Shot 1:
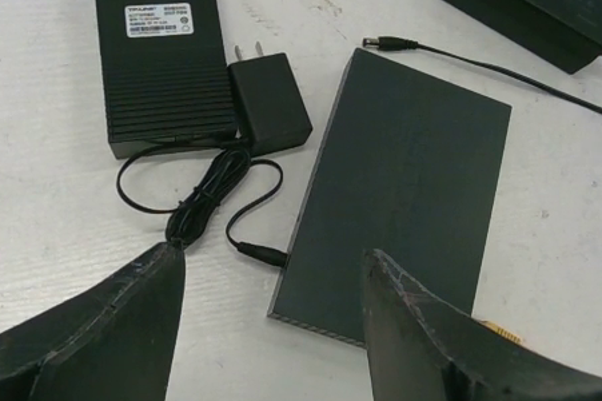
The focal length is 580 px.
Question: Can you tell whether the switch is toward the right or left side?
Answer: right

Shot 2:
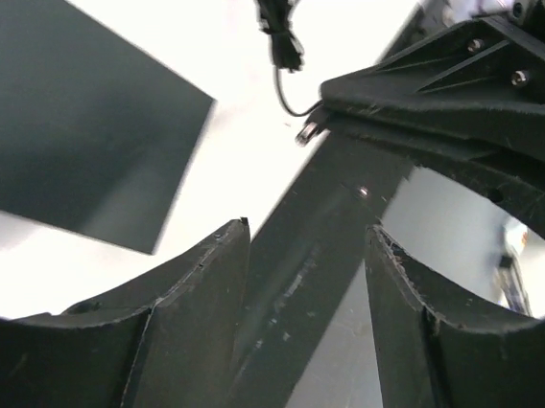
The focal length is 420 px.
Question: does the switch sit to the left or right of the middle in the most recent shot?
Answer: left

